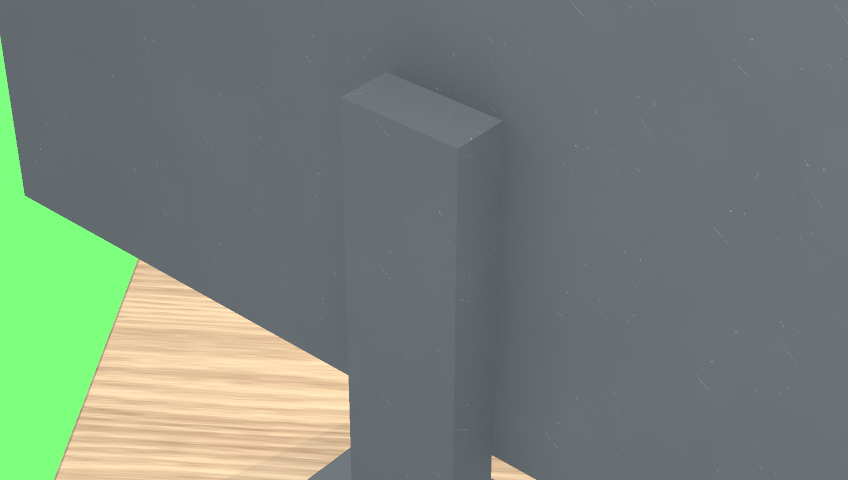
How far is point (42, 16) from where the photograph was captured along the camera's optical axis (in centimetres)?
77.4

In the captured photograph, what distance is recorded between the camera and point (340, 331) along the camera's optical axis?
0.728 metres

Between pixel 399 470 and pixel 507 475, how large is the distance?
7.03 inches

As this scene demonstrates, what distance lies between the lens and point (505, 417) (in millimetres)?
679

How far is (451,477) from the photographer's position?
0.675 metres

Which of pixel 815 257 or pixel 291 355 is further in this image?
pixel 291 355

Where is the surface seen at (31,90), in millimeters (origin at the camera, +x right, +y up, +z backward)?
(-185, 71, -808)

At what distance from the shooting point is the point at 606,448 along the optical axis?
2.122 feet

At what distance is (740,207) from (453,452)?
0.571 feet

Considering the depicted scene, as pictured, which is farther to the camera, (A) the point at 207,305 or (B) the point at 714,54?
(A) the point at 207,305

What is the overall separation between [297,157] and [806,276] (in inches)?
9.16

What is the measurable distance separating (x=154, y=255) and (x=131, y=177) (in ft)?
0.132

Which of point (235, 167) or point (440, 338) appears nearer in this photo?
point (440, 338)

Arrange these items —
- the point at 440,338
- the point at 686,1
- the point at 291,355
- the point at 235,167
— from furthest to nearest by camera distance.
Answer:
1. the point at 291,355
2. the point at 235,167
3. the point at 440,338
4. the point at 686,1

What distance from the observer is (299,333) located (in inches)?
29.47

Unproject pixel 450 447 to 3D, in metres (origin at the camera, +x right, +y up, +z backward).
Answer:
(0.010, -0.081, -0.667)

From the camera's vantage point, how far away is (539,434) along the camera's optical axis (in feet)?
2.197

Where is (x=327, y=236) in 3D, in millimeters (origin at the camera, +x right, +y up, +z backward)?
(-40, 1, -705)

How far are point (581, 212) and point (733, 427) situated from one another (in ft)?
0.302

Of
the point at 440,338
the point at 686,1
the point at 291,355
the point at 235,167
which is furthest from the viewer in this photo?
the point at 291,355

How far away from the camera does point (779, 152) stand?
53.2 cm

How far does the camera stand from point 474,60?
603 mm

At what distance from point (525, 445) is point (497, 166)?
0.127 metres
